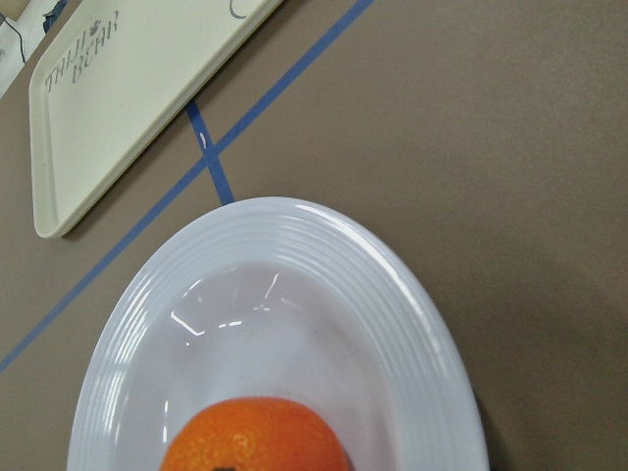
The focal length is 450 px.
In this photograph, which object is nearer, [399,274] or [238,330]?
[399,274]

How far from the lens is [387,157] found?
222mm

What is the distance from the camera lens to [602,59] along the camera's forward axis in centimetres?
17.7

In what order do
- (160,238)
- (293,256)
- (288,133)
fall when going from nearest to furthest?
(293,256)
(288,133)
(160,238)

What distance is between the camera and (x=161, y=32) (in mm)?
387

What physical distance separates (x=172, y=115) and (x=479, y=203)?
0.772 ft

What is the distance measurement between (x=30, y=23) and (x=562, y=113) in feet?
3.913

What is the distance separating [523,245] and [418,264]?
0.043 meters

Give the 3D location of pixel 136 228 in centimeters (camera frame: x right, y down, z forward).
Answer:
(-13.0, -0.4, 33.0)

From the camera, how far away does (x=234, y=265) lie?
21.5 cm

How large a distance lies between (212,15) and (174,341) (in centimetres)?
25.1

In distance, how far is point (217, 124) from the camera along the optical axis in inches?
12.11

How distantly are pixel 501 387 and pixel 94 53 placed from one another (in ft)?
1.562

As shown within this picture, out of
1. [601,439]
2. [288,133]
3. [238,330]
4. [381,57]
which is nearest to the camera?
[601,439]

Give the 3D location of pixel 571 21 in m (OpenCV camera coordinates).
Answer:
(0.107, -0.089, 0.188)

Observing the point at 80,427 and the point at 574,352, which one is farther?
the point at 80,427

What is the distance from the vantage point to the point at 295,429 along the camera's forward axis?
16.4 cm

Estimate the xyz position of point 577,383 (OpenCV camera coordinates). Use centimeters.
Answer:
(8.9, 5.0, 15.3)

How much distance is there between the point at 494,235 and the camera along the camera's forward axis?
0.599ft

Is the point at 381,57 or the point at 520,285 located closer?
the point at 520,285

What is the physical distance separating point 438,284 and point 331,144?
98 millimetres

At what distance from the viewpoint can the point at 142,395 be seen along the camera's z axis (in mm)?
233

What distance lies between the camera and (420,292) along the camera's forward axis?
0.158 m
